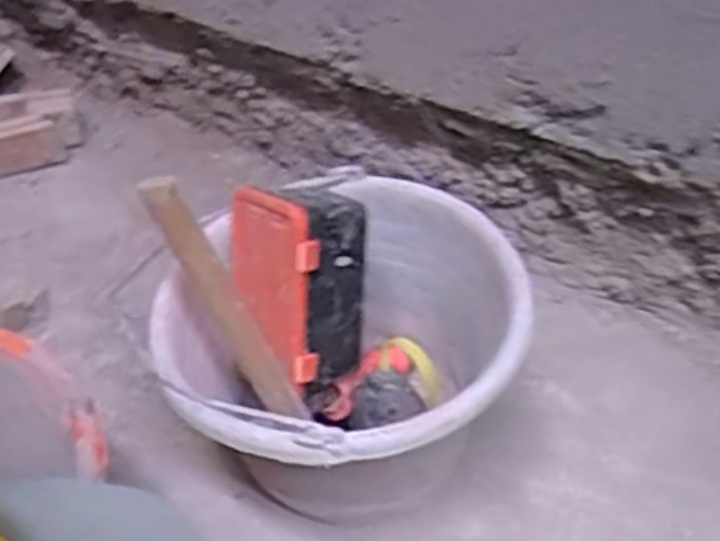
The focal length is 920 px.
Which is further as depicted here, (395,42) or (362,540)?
(395,42)

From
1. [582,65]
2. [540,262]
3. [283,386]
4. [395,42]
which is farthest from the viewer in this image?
[540,262]

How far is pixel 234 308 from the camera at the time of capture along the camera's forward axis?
1.861 ft

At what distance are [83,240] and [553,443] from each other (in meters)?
0.474

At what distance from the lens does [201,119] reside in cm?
95.3

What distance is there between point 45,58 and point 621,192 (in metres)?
0.666

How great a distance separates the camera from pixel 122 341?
2.519 feet

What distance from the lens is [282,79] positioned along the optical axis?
2.750 ft

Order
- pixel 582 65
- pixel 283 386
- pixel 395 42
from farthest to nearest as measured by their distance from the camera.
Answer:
1. pixel 395 42
2. pixel 582 65
3. pixel 283 386

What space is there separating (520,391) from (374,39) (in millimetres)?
306

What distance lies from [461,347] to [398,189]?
12.7cm

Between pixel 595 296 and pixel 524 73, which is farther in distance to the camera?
pixel 595 296

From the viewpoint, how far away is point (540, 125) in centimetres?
71.2

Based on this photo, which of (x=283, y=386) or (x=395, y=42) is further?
(x=395, y=42)

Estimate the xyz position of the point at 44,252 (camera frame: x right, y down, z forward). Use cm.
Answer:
(-30.2, -1.7, 87.0)

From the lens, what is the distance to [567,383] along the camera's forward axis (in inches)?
29.09

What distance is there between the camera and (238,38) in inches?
32.07

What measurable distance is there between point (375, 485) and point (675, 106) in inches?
13.18

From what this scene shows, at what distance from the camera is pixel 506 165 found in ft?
2.517

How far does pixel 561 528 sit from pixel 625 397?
137 mm

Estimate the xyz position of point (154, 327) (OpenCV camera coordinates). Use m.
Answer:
(-0.132, 0.037, 0.586)

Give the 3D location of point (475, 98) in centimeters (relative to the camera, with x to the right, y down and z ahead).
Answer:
(9.1, -13.6, 72.9)

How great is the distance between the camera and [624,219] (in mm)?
740
